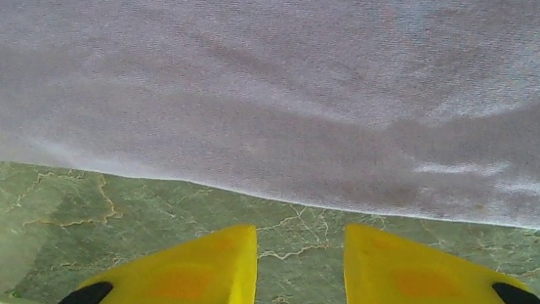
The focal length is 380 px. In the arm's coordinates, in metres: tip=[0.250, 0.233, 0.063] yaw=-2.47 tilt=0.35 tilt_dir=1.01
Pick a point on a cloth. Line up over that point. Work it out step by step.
Cloth: pixel (400, 58)
Spot straight below the gripper: (345, 131)
Error right in the image ≈ 0.014 m
Error up in the image ≈ 0.030 m
Image right, in the arm's axes = (cos(yaw), sin(yaw)) = (cos(-2.47), sin(-2.47)) = (-0.783, -0.622)
Image up, in the arm's axes = (-sin(yaw), cos(yaw)) = (0.622, -0.783)
Move = error right × image right + error up × image up = 0.014 × (-0.783, -0.622) + 0.030 × (0.622, -0.783) = (0.008, -0.032) m
New position = tip + move = (0.250, 0.233) + (0.008, -0.032) = (0.258, 0.201) m
Distance to move = √(0.008² + (-0.032)²) = 0.033 m
Lined up to begin with (within 0.02 m)? 0.033 ≥ 0.02, so no
